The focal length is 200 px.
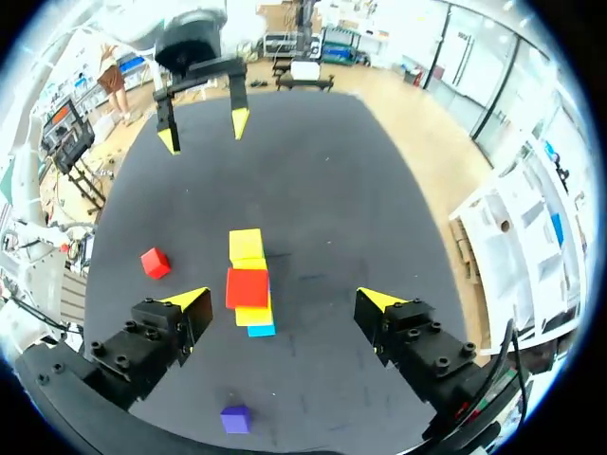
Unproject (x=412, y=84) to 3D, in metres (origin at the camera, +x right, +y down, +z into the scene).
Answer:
(2.404, -2.722, 2.751)

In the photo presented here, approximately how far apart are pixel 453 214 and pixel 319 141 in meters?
1.467

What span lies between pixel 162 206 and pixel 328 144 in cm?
34.8

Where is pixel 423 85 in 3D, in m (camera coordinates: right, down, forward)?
(2.724, -2.798, 2.735)

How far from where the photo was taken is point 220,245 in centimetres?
27.8

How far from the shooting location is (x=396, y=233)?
296 mm

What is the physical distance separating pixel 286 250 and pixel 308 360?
15.4 cm

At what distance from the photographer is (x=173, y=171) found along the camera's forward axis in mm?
348

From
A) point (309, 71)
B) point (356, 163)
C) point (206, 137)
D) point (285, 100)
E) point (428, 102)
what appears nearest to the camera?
point (356, 163)

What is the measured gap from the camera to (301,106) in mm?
476

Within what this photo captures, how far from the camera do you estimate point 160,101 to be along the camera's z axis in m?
0.197

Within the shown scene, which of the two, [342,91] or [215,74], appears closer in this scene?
[215,74]

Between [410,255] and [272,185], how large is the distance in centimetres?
25.6

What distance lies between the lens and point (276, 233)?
11.45 inches

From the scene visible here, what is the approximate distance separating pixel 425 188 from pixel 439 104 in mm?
2677

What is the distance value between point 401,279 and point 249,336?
228 mm

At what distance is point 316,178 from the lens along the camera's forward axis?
34.5cm

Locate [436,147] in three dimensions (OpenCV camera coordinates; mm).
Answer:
(1640, -835, 1712)

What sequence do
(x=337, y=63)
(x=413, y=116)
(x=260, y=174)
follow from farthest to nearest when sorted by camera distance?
(x=337, y=63) → (x=413, y=116) → (x=260, y=174)

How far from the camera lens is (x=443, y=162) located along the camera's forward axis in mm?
1594

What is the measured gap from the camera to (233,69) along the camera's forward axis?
0.195m

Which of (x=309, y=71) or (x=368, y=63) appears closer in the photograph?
(x=309, y=71)

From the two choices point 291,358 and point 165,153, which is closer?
point 291,358
